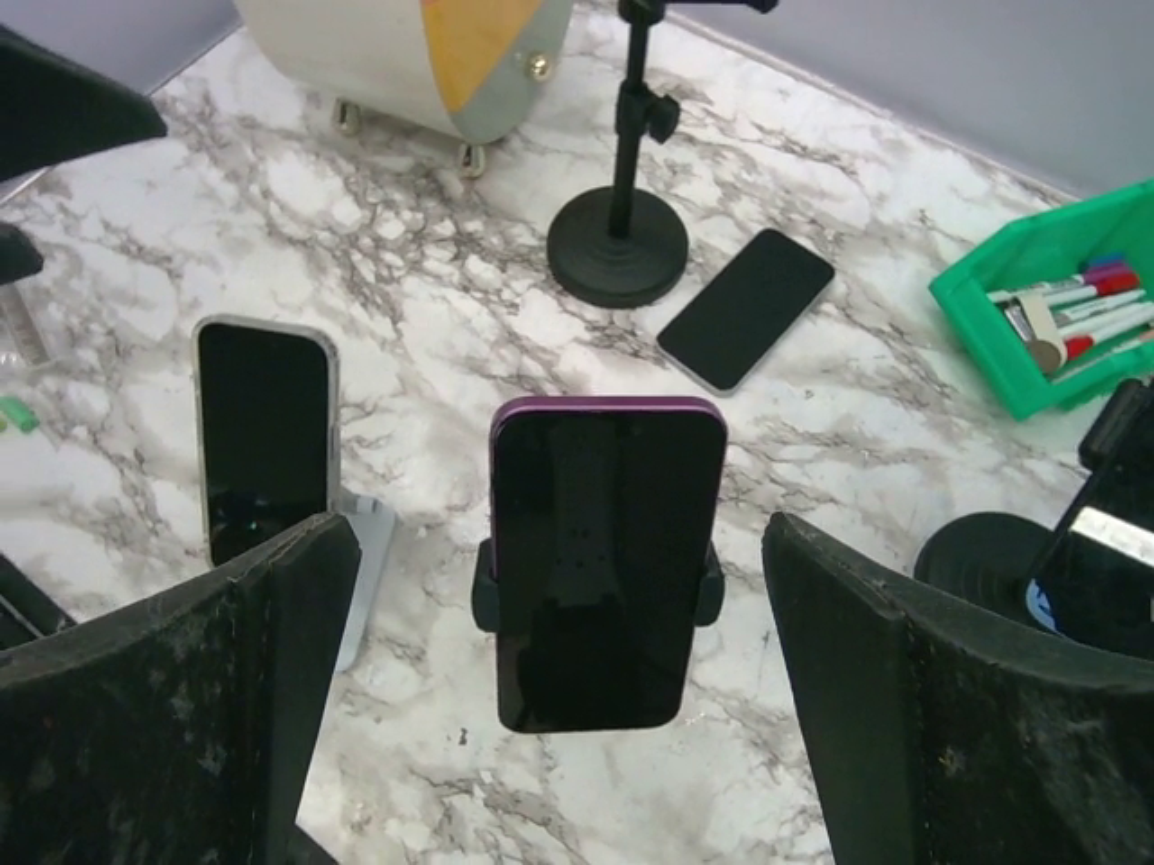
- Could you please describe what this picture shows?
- A dark gripper reaches over a marble-patterned surface holding several dark-screened devices, a black stand and a green container of markers.
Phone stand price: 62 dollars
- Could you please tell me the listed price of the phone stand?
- The listed price is 62 dollars.
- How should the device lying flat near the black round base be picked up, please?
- Gently, by its side edges.
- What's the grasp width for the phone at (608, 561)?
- 3.2 inches
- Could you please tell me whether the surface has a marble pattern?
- Yes, the surface has a marble pattern.
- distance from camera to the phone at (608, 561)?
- 9.0 inches
